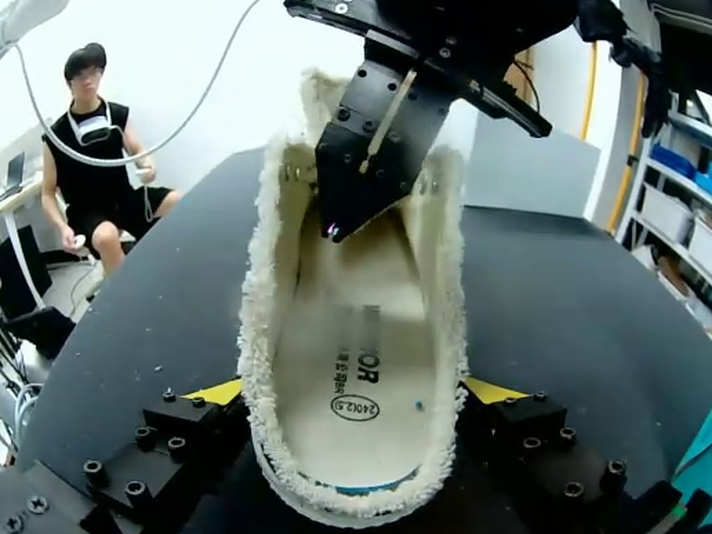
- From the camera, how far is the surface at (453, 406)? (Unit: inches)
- approximately 3.1 inches
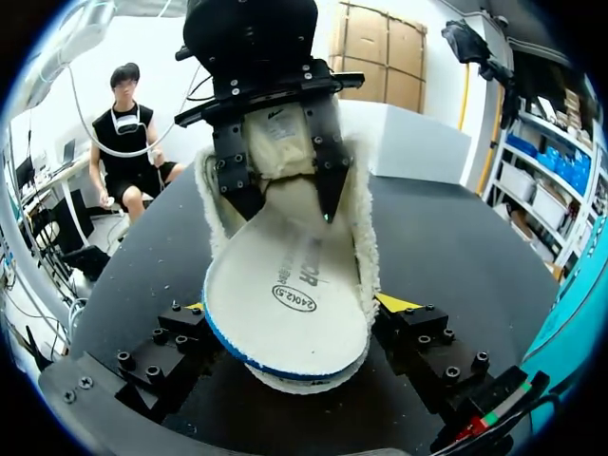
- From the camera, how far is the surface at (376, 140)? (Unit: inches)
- approximately 13.4 inches
